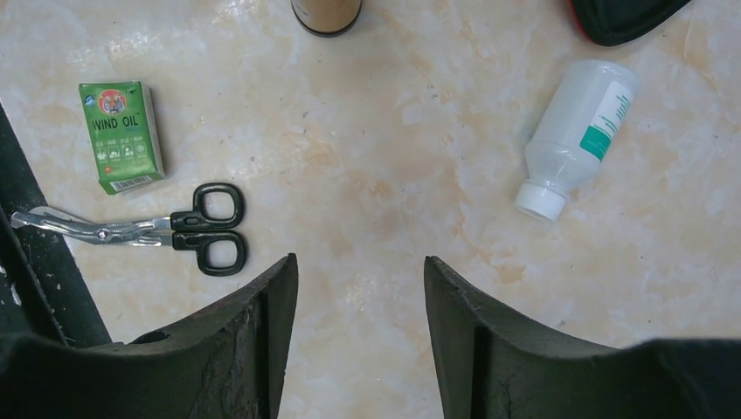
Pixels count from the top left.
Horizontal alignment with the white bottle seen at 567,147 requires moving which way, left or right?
Right!
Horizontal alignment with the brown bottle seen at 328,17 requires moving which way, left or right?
Left!
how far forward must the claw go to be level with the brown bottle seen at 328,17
Looks like 5.8 in.
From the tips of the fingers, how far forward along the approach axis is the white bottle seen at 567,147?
3.7 in ahead.
